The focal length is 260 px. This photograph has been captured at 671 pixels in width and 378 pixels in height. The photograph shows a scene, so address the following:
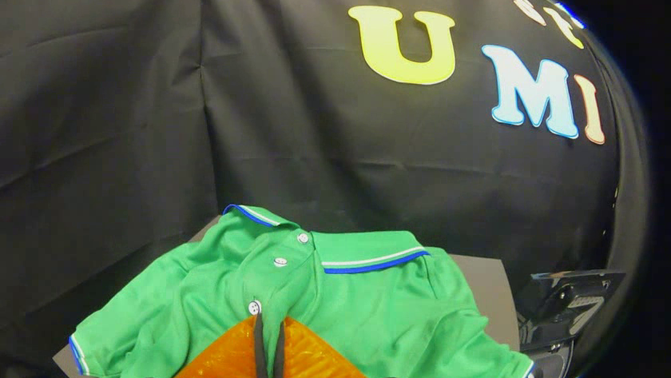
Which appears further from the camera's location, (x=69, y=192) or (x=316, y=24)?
(x=316, y=24)

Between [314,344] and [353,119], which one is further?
[353,119]

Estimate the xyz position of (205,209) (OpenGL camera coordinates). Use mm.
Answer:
(-414, -72, -765)

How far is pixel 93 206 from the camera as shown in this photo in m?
0.431

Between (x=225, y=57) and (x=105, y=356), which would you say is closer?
(x=105, y=356)

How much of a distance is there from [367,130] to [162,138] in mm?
584

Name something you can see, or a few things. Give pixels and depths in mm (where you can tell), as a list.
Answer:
- green polo shirt [380,315]: 170 mm
- lowest button [255,308]

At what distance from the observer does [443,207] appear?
0.797 m

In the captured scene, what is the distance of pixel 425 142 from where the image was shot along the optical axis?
29.52 inches

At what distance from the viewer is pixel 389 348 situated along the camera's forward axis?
14.1cm

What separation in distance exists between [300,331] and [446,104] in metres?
0.784

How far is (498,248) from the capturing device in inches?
31.19

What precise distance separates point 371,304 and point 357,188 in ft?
2.179

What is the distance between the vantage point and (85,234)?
414 mm

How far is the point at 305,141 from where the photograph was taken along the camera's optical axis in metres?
0.792

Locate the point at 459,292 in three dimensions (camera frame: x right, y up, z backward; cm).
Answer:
(11.1, -9.3, -18.9)

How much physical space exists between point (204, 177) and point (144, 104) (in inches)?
12.81

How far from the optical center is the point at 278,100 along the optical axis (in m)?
0.733
